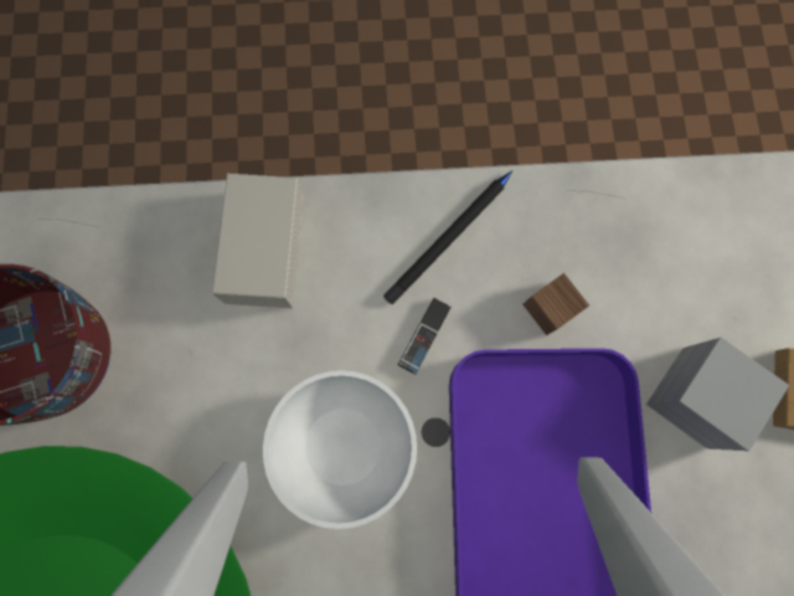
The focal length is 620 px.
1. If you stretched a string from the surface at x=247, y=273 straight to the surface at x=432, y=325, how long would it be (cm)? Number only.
12.2
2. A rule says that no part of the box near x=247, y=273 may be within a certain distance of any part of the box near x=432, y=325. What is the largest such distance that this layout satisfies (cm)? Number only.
7.9
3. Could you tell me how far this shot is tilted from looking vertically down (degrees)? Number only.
12
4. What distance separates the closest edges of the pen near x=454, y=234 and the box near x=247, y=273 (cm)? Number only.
5.9
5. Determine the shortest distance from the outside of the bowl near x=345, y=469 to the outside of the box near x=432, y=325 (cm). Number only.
2.4
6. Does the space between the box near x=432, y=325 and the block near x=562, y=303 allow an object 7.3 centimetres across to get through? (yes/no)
no
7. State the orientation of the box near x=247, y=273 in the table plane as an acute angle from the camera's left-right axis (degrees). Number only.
87
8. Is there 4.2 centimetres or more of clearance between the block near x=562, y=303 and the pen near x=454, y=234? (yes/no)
yes
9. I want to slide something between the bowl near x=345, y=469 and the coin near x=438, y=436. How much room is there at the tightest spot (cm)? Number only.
1.7
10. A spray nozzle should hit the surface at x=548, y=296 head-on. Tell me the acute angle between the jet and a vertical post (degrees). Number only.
0
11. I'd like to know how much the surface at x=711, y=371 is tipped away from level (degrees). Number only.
0
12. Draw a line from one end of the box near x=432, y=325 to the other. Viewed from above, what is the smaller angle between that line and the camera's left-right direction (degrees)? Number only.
62
